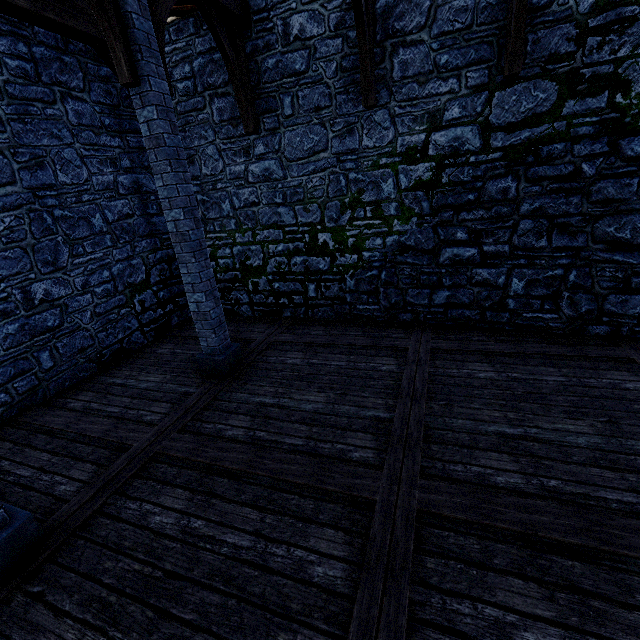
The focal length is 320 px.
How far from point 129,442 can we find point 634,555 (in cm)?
493

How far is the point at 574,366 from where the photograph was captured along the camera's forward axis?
4.45 meters

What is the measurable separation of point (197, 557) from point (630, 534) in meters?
3.34

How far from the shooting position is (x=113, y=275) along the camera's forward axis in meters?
6.41

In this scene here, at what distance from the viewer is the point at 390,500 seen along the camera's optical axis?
2.86 m

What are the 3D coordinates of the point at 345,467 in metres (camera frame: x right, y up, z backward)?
(0.26, -1.51, -3.27)

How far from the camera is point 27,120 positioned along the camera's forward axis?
5.05 meters

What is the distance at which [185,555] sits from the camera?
2664 mm

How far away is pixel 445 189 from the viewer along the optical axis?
18.1 feet

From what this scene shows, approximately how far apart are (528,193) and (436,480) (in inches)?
179

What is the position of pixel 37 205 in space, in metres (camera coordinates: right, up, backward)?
(-4.59, 1.86, -5.20)

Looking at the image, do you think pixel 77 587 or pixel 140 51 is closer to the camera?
pixel 77 587

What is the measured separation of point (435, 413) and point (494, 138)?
14.3 ft

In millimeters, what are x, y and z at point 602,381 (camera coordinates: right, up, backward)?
(3597, -783, -4074)

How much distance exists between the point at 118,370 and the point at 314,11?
7051 millimetres

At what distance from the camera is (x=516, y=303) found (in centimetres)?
543

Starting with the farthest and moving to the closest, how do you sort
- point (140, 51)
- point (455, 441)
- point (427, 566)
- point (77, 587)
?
point (140, 51) → point (455, 441) → point (77, 587) → point (427, 566)

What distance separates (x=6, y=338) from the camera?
486cm

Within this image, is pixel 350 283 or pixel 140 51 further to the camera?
pixel 350 283

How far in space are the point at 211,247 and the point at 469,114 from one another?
575cm

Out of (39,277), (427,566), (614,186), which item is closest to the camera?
(427,566)

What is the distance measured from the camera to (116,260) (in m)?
6.47

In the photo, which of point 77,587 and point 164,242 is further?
point 164,242
